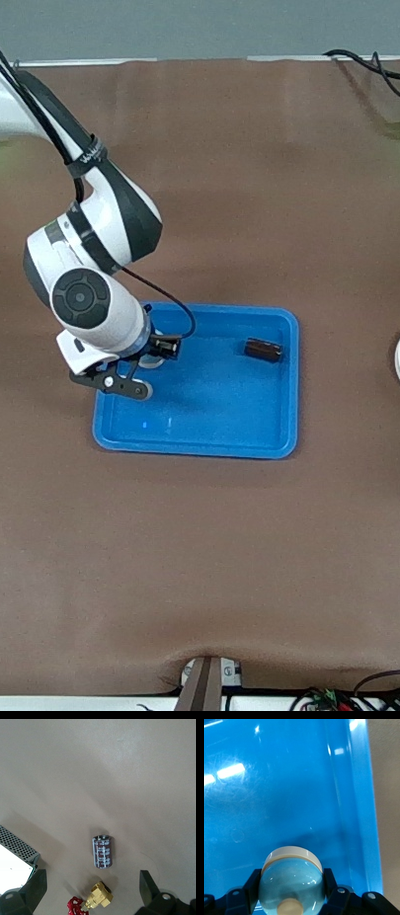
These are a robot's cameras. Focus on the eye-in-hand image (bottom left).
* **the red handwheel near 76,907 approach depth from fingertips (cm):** 10.2
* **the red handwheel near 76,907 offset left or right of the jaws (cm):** 3.5 to the left
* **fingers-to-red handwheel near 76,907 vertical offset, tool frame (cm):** 10.3 down
